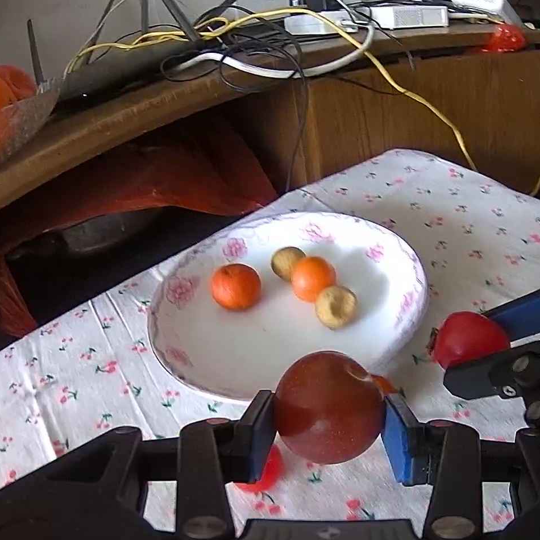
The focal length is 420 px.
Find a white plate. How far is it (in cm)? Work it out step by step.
Position in the image: (228, 356)
Opposite edges: (149, 334), (423, 271)
Size in pixels = √((423 - 149)² + (334 - 271)²) = 281 px
True size ≈ 17.6 cm
Distance from the camera = focal length × true size / size in pixels = 420 × 17.6 / 281 = 26.3 cm
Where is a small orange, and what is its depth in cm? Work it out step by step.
Position in the image: (235, 284)
Opposite edges: (210, 287), (261, 287)
Size in pixels = 261 - 210 = 51 px
True size ≈ 3.5 cm
Distance from the camera = focal length × true size / size in pixels = 420 × 3.5 / 51 = 28.8 cm
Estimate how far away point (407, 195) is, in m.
0.39
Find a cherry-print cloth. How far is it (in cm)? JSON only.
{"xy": [86, 374], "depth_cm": 26.0}
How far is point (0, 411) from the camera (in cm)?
23.4
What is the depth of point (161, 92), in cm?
30.7
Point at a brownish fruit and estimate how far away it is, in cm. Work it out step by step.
Position in the image: (329, 405)
Opposite edges: (284, 374), (371, 444)
Size in pixels = √((371 - 284)² + (444 - 374)²) = 112 px
True size ≈ 3.8 cm
Distance from the camera = focal length × true size / size in pixels = 420 × 3.8 / 112 = 14.2 cm
